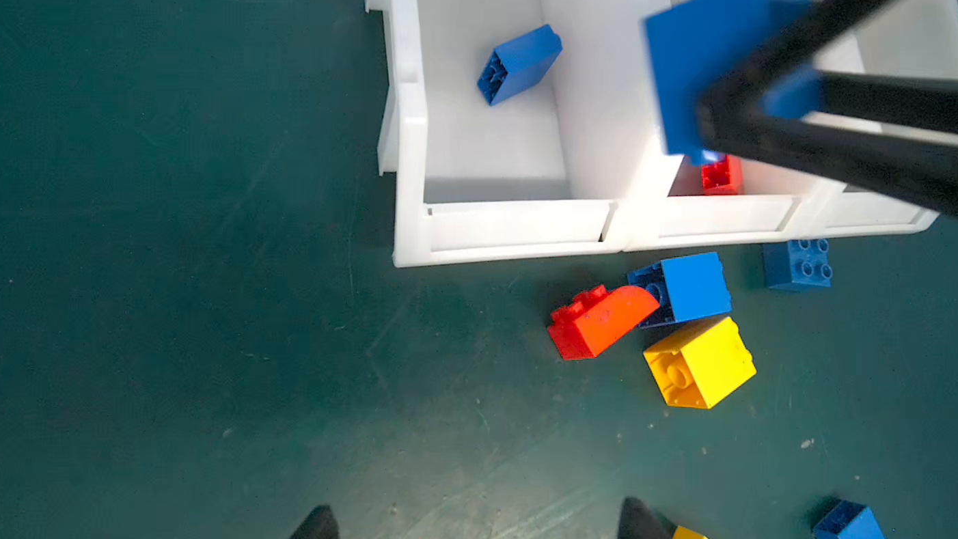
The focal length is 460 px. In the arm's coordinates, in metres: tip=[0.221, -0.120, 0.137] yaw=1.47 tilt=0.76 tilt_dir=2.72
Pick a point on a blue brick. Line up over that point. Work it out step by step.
Blue brick: pixel (519, 63)
Where the gripper would land: (394, 427)
Error right in the image ≈ 0.054 m
Error up in the image ≈ 0.165 m
Image right, in the arm's axes = (cos(yaw), sin(yaw)) = (cos(1.47), sin(1.47)) = (0.101, 0.995)
Image up, in the arm's axes = (-sin(yaw), cos(yaw)) = (-0.995, 0.101)
Move = error right × image right + error up × image up = 0.054 × (0.101, 0.995) + 0.165 × (-0.995, 0.101) = (-0.159, 0.070) m
Target = tip + move = (0.221, -0.120) + (-0.159, 0.070) = (0.062, -0.050) m
Length of the move = √((-0.159)² + 0.070²) = 0.174 m
Lined up before moving (within 0.02 m)? 0.174 ≥ 0.02, so no
